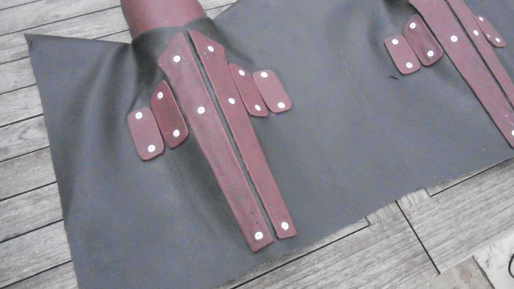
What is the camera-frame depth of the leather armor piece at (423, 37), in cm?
76.3
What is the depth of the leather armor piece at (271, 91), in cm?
69.4
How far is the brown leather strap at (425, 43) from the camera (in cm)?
76.3
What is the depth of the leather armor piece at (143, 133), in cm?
63.6
